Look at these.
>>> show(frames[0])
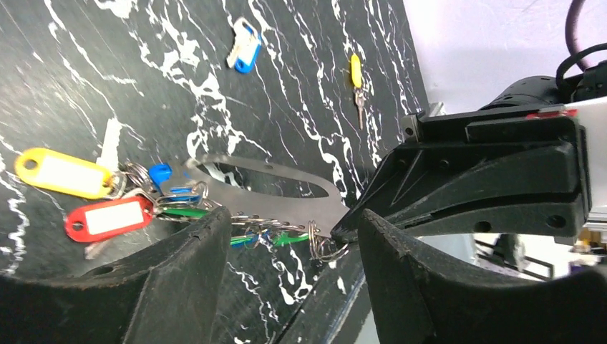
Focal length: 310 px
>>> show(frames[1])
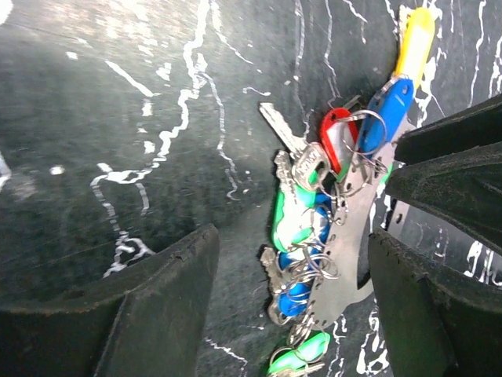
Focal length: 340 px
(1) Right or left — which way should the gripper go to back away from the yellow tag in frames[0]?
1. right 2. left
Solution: 1
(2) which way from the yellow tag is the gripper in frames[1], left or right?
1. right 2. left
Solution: 2
